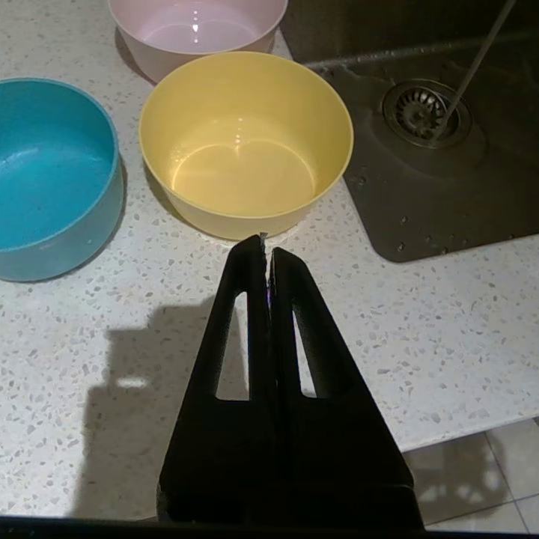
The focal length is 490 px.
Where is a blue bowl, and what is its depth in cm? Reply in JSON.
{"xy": [13, 184], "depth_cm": 31.1}
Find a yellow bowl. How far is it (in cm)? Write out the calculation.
Pixel: (245, 118)
Opposite edges: (175, 70), (311, 206)
Apparent size = √((311 − 175)² + (206 − 70)²) = 192 px
Real size ≈ 12.0 cm
Distance = focal length × real size ÷ apparent size = 490 × 12.0 ÷ 192 = 30.6 cm
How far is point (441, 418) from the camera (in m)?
0.26
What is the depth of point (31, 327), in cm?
27.9
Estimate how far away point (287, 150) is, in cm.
33.0
